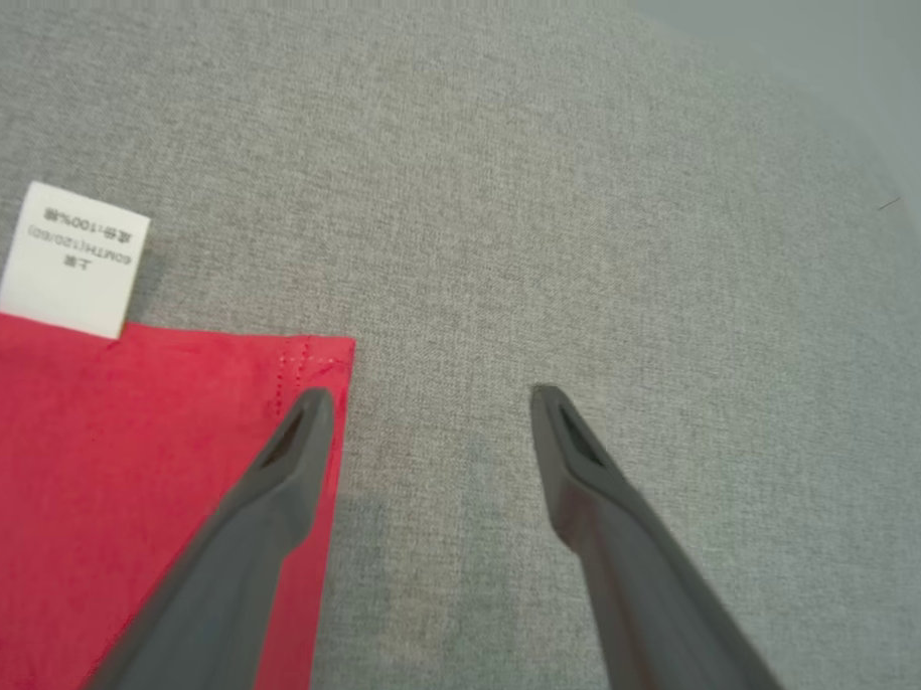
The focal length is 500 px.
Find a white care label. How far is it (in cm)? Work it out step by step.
Pixel: (79, 237)
Edges: (55, 325), (90, 198)
Span in pixels = √((90 - 55)² + (325 - 198)²) = 132 px
Real span ≈ 3.2 cm
Depth = focal length × real span / span in pixels = 500 × 3.2 / 132 = 12.1 cm
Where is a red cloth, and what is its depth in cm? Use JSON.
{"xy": [12, 454], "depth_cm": 11.5}
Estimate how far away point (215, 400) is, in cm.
12.9
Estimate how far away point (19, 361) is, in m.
0.117
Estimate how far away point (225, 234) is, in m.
0.146
